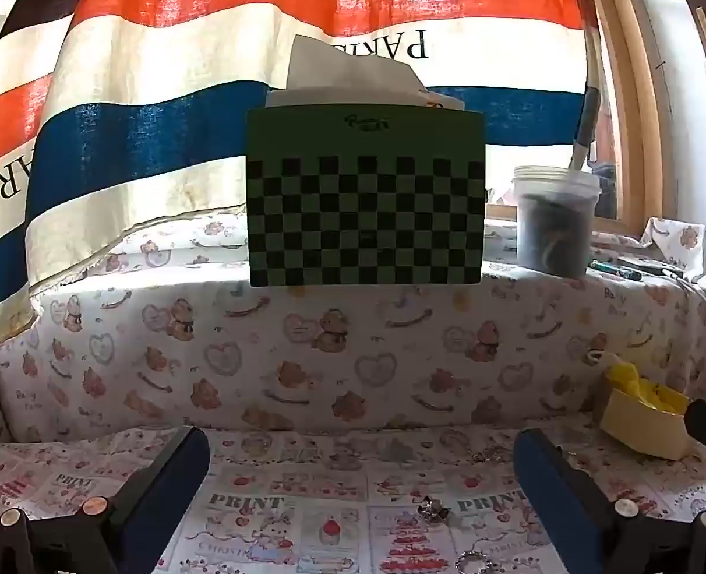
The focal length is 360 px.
Question: Along the viewing direction, how far away is point (551, 200)? (in centimeters) Digits only.
Answer: 29

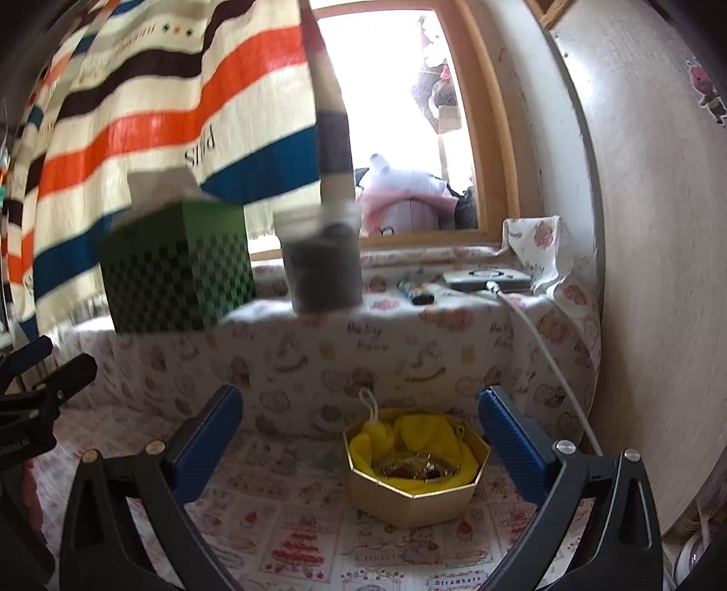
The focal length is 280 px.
Question: Along the viewing direction, how far away is point (227, 371)? (in centimeters) Digits only.
Answer: 28

